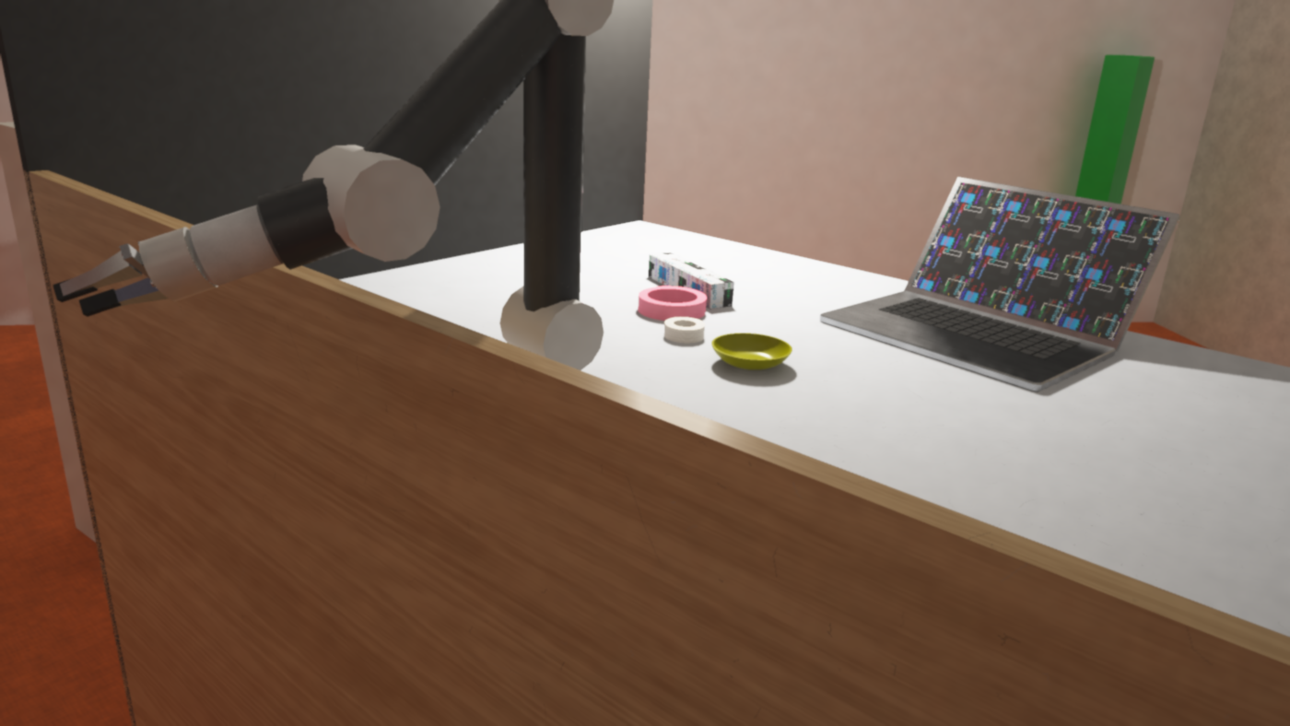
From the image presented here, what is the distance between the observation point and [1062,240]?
4.496 ft

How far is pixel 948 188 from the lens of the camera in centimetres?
410.7

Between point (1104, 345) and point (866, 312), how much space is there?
1.084 ft

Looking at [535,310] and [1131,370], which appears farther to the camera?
[1131,370]

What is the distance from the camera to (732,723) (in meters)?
0.522

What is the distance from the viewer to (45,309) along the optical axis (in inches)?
82.15

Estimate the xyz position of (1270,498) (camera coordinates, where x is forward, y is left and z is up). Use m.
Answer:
(0.894, -0.615, -0.134)

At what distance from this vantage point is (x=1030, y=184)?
13.639 feet

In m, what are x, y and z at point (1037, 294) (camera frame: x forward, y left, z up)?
(1.366, -0.591, 0.103)

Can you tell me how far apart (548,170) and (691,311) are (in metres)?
0.548

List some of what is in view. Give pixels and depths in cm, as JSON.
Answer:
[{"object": "laptop", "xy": [1020, 284], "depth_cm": 138.8}]

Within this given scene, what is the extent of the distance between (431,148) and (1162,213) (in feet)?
3.584

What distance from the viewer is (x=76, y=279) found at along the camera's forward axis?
60.8 cm

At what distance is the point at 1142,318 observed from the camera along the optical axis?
14.743 ft

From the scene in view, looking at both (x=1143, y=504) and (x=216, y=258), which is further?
(x=1143, y=504)

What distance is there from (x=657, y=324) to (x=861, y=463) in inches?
18.46

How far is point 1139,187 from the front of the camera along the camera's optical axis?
423.9cm

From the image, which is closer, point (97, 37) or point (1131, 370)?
point (97, 37)
